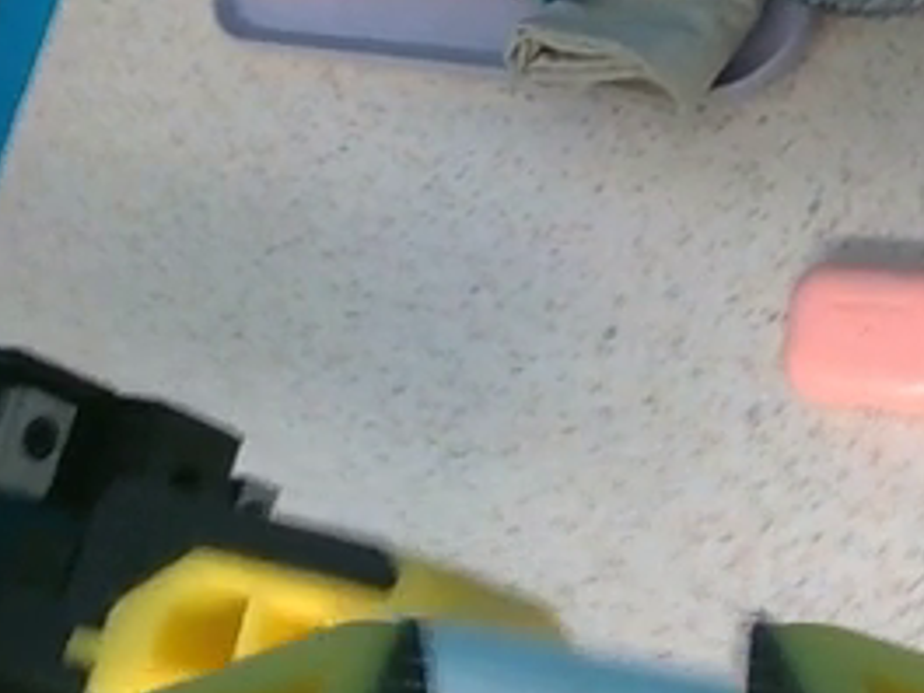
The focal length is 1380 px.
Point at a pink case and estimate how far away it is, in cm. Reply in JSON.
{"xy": [883, 341], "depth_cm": 41.3}
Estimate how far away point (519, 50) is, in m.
0.50
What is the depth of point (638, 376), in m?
0.48
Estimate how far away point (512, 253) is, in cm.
52.1
